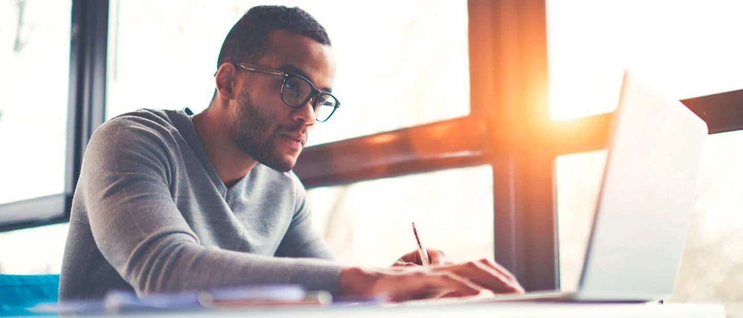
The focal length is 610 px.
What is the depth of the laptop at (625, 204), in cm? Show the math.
Opposite edges: (631, 72), (448, 300)
Actual span: about 32.7 cm
Span in the image = sqrt((631 - 448)^2 + (300 - 72)^2) = 292 px
Distance from the camera = focal length * actual span / span in the image = 610 * 32.7 / 292 = 68.3 cm
